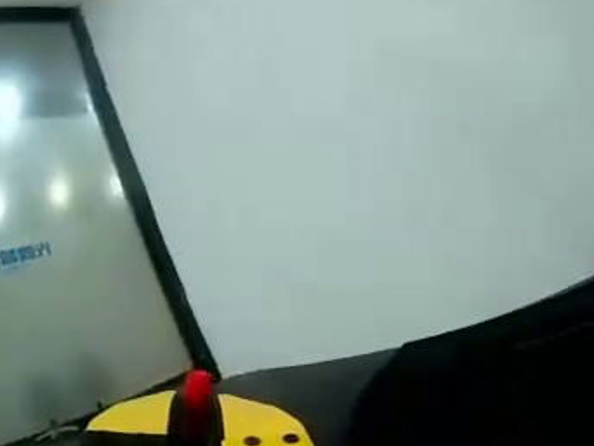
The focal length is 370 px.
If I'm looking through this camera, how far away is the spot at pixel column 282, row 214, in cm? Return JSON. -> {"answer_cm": 79.4}
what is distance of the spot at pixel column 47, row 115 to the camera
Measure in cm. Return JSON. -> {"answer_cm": 99.0}
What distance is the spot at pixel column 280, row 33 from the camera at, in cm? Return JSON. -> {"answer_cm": 69.2}
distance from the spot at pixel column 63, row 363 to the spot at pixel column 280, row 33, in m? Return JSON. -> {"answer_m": 0.964}
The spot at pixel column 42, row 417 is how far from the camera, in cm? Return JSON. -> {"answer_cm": 67.4}
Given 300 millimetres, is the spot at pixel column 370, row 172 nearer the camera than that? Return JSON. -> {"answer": false}
